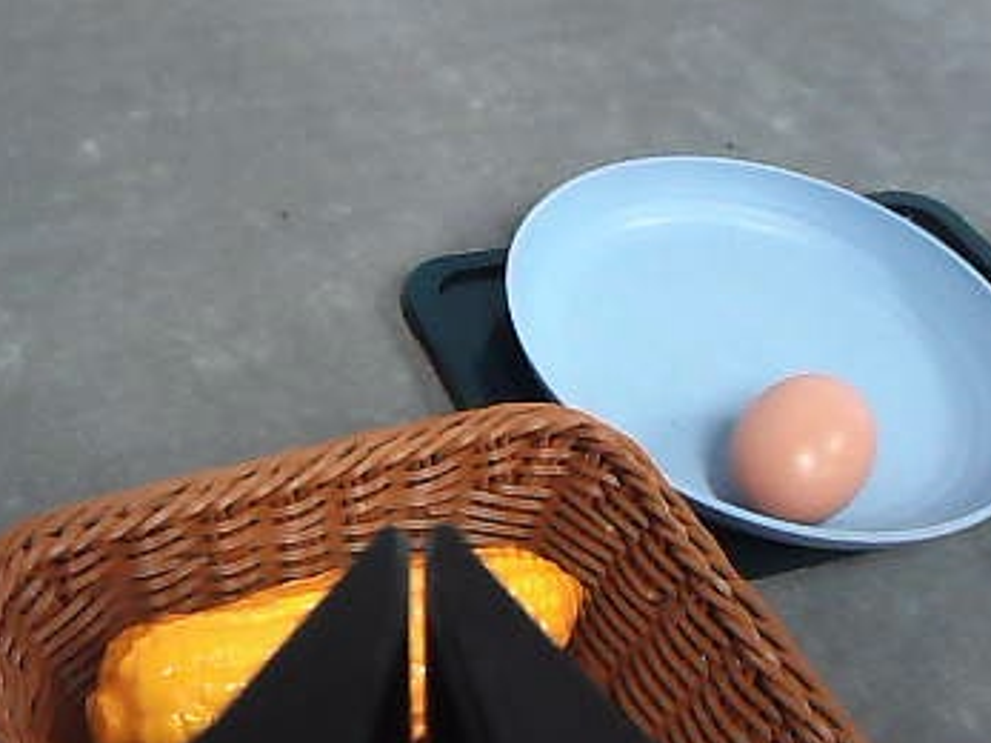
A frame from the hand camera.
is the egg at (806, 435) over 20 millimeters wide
Yes

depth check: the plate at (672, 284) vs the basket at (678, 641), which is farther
The plate lies farther out.

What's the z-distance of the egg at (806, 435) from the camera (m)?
Estimated at 0.439 meters.

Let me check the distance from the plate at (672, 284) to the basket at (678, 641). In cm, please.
Somewhere around 21.0 centimeters.

